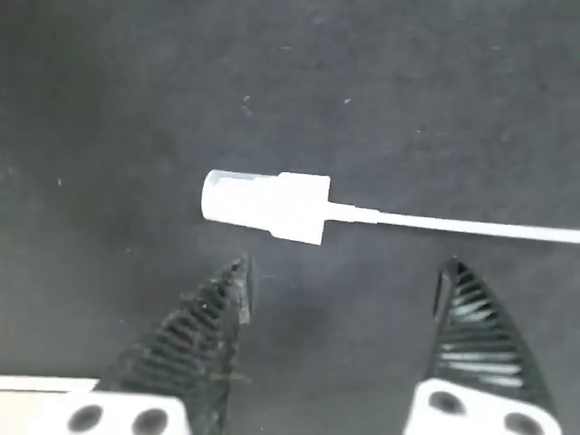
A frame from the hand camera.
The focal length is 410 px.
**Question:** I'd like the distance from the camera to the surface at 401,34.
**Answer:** 12.7 centimeters

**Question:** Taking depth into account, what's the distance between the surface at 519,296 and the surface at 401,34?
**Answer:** 11.6 centimeters

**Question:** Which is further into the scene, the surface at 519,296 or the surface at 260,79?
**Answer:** The surface at 519,296

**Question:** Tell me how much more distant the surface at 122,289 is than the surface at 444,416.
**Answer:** 10.5 centimeters

